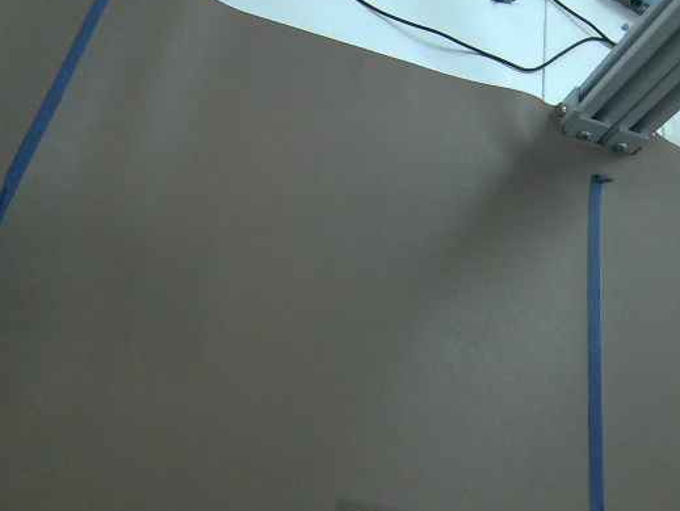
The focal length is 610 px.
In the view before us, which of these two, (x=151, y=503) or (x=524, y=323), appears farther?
(x=524, y=323)

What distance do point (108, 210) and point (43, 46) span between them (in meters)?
0.138

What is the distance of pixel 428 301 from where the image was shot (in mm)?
406

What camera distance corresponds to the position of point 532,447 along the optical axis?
14.88 inches

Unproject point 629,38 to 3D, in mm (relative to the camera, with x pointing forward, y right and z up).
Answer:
(434, 199, 149)

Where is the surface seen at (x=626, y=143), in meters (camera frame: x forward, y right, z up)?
(0.494, 0.225, 0.088)

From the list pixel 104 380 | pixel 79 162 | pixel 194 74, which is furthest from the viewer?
pixel 194 74

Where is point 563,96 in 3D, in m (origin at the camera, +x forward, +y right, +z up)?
(0.672, 0.239, 0.170)

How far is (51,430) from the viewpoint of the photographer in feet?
1.037

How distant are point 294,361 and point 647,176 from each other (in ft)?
1.090

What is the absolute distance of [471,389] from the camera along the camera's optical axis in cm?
38.5

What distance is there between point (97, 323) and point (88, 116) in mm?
148

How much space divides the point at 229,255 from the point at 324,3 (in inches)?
14.79

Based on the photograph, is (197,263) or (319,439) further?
(197,263)

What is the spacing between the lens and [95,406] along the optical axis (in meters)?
0.327

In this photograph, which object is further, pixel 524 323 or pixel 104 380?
pixel 524 323

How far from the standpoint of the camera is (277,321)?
37.5cm

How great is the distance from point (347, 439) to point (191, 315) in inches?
4.65

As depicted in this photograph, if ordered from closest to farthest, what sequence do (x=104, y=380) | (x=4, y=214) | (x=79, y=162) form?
(x=104, y=380), (x=4, y=214), (x=79, y=162)

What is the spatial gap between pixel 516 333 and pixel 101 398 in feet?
0.866

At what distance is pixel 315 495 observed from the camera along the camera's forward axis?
0.334 metres

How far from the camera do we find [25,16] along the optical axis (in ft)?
1.410

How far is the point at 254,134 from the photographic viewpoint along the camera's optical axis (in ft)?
1.415
